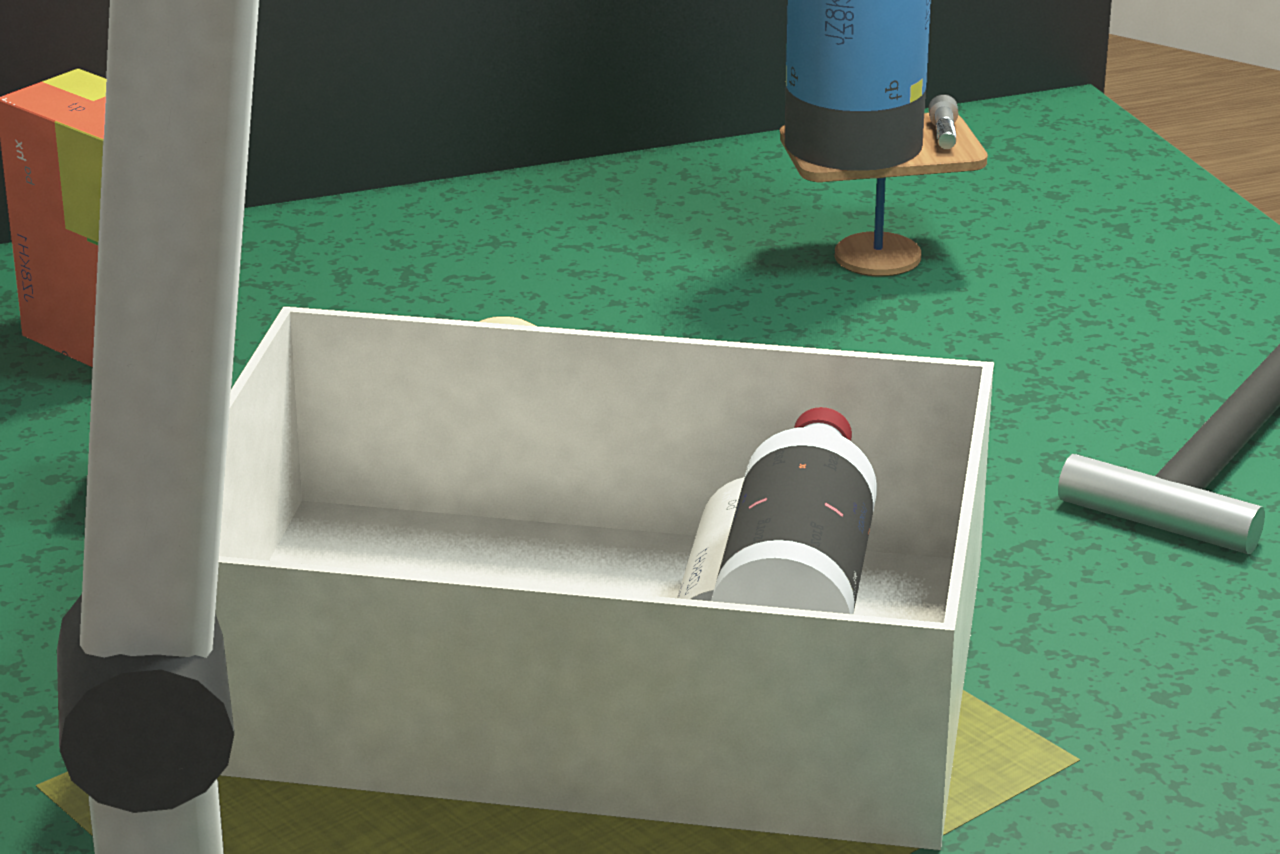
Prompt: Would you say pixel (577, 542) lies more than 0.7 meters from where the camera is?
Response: Yep

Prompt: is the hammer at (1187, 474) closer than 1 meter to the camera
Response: Nope

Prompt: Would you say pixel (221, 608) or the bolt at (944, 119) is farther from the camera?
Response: The bolt at (944, 119)

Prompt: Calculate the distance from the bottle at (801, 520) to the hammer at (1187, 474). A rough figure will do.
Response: Around 0.3 meters

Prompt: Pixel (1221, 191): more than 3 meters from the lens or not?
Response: Nope

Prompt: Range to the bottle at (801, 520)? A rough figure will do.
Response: Around 1.4 meters

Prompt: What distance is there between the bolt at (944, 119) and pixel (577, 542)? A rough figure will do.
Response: Around 0.4 meters

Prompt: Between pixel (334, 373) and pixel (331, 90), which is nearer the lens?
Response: Pixel (334, 373)

